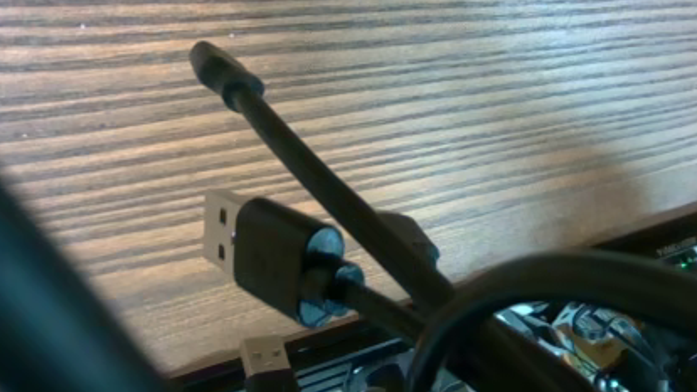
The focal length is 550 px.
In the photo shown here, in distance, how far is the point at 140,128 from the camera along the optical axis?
6.61 inches

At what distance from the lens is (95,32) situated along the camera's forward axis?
5.57 inches

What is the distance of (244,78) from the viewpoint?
14.2 centimetres

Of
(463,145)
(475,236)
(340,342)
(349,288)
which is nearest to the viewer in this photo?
(349,288)

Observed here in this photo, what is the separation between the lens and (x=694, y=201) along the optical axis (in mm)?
397

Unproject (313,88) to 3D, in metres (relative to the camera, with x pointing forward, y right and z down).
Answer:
(0.178, -0.010, -0.034)

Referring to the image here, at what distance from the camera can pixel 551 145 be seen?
0.257 m

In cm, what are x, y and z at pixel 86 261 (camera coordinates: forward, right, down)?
(20.4, -9.2, 2.4)

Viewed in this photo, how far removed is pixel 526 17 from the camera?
186 mm

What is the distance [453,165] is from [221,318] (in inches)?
5.29

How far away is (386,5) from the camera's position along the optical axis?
163 millimetres

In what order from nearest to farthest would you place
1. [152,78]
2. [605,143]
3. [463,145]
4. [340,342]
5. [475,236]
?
[152,78], [463,145], [605,143], [475,236], [340,342]

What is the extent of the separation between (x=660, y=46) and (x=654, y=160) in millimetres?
109

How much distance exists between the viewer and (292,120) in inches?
7.33

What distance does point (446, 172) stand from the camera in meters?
0.241

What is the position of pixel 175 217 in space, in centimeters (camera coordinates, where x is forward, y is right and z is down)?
(20.3, -6.1, 0.8)

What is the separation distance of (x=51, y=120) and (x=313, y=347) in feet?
0.681

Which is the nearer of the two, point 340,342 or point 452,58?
point 452,58

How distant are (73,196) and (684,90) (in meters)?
0.273

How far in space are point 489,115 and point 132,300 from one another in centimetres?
16.5

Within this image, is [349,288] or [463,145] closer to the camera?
[349,288]

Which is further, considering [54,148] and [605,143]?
[605,143]
